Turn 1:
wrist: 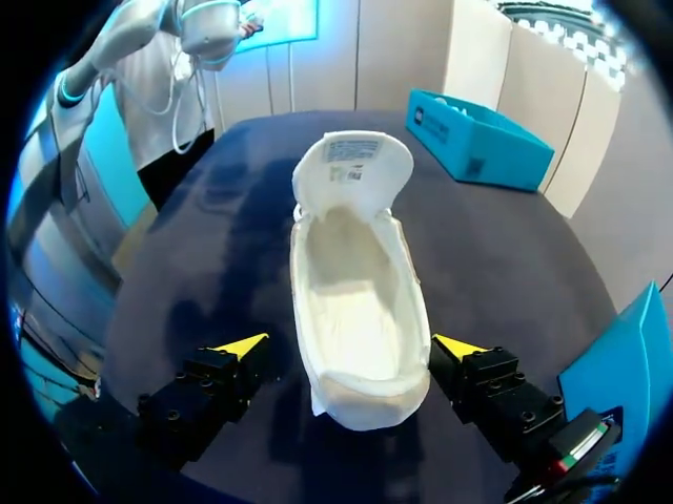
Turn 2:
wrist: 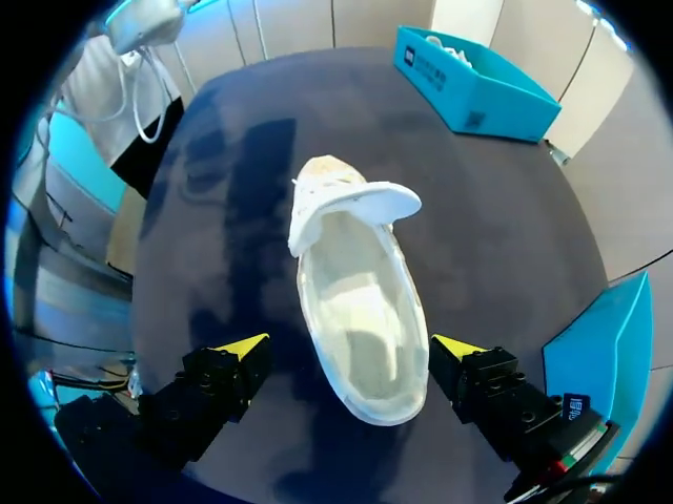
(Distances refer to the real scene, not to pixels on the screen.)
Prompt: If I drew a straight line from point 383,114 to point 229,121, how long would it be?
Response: 33.5 cm

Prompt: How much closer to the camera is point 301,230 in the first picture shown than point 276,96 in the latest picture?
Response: 26.8 cm

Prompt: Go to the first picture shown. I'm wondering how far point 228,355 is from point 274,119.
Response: 87.8 cm

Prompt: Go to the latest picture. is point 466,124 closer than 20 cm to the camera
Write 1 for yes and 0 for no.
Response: 0

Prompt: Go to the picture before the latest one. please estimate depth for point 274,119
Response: 69.2 cm

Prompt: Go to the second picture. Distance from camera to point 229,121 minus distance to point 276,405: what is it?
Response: 16.4 cm

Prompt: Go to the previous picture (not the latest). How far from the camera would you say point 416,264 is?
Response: 27.0 cm

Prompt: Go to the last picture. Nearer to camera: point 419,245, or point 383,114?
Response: Point 419,245

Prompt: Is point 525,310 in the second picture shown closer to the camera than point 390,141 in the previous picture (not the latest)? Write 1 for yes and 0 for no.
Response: 0

